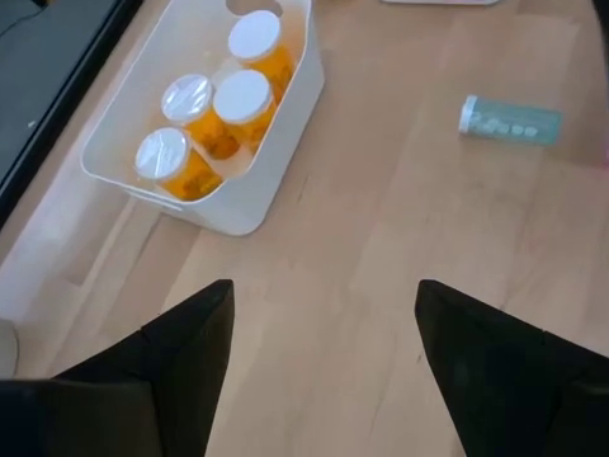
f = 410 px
**Question:** For my lab report, what is the width of the teal bottle? Use cm. Tell me briefly.
**Answer:** Close to 2.5 cm.

**Question:** What's the depth of the teal bottle in this frame? Use cm. Tell me briefly.
**Answer:** 29.6 cm, roughly.

